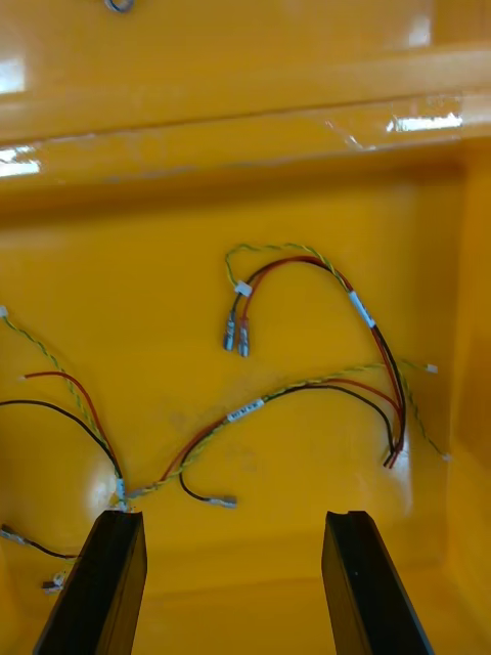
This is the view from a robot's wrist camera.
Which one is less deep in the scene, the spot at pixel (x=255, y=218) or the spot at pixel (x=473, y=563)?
spot at pixel (x=255, y=218)

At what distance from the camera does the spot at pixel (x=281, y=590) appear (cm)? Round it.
28

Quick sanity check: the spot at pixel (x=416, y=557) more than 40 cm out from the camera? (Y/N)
N

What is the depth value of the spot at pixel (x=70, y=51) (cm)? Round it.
18

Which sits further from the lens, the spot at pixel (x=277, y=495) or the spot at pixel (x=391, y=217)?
spot at pixel (x=277, y=495)

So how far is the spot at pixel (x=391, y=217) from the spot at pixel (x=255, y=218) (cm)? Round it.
7

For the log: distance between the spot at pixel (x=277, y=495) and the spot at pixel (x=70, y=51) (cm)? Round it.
27

